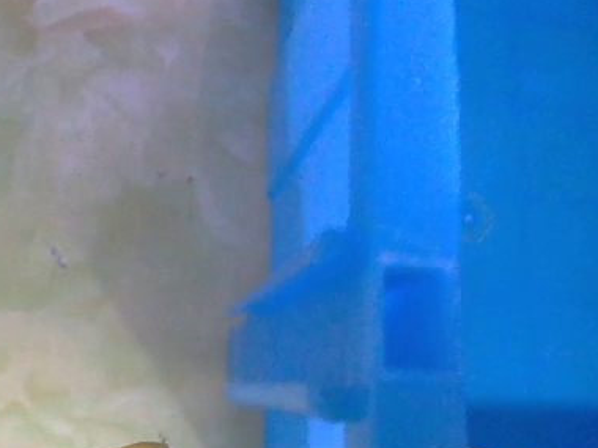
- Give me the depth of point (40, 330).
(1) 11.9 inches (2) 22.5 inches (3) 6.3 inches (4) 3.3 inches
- (3) 6.3 inches
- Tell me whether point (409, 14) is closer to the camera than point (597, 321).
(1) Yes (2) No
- (1) Yes
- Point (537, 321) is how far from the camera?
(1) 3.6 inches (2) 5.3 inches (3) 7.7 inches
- (3) 7.7 inches
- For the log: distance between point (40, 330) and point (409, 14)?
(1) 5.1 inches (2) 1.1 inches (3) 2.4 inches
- (1) 5.1 inches
